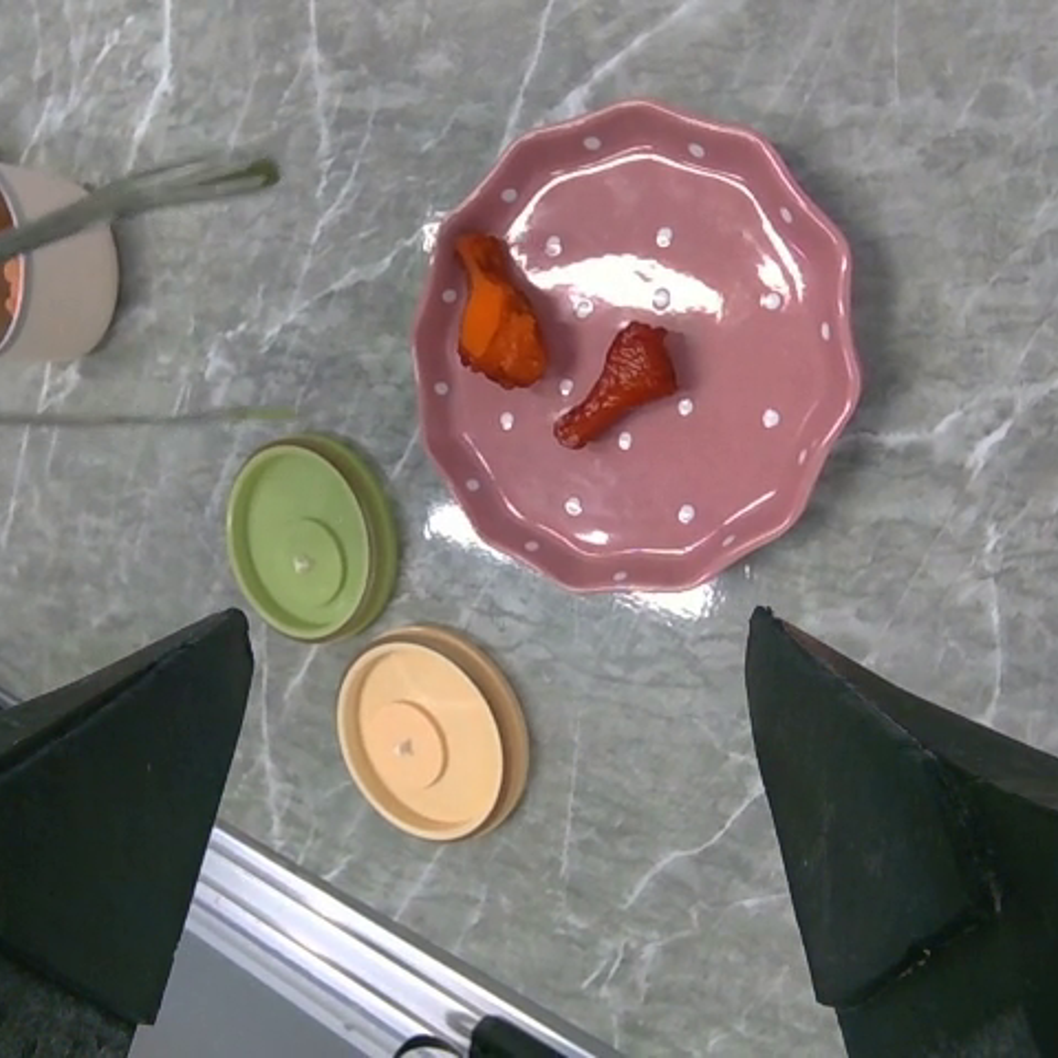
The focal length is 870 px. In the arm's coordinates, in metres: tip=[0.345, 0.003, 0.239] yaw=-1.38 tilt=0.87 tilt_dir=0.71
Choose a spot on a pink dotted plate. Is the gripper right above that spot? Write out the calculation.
Pink dotted plate: pixel (635, 210)
Going straight down, the gripper lands at: (791, 504)
Offset right in the image ≈ -0.070 m
Offset up in the image ≈ 0.114 m
Image right, in the arm's axes = (cos(yaw), sin(yaw)) = (cos(-1.38), sin(-1.38)) = (0.190, -0.982)
Image up, in the arm's axes = (-sin(yaw), cos(yaw)) = (0.982, 0.190)
Move = offset right × image right + offset up × image up = -0.070 × (0.190, -0.982) + 0.114 × (0.982, 0.190) = (0.099, 0.090) m
Goal = tip + move = (0.345, 0.003) + (0.099, 0.090) = (0.444, 0.093) m
Length of the move = √(0.099² + 0.090²) = 0.134 m
Lined up (within 0.02 m)? 0.134 ≥ 0.02, so no
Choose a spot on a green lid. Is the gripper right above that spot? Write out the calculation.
Green lid: pixel (314, 549)
Going straight down, the gripper lands at: (791, 504)
Offset right in the image ≈ -0.251 m
Offset up in the image ≈ -0.041 m
Image right, in the arm's axes = (cos(yaw), sin(yaw)) = (cos(-1.38), sin(-1.38)) = (0.190, -0.982)
Image up, in the arm's axes = (-sin(yaw), cos(yaw)) = (0.982, 0.190)
Move = offset right × image right + offset up × image up = -0.251 × (0.190, -0.982) + (-0.041) × (0.982, 0.190) = (-0.088, 0.239) m
Goal = tip + move = (0.345, 0.003) + (-0.088, 0.239) = (0.257, 0.242) m
Length of the move = √((-0.088)² + 0.239²) = 0.255 m
Lined up (within 0.02 m)? 0.255 ≥ 0.02, so no
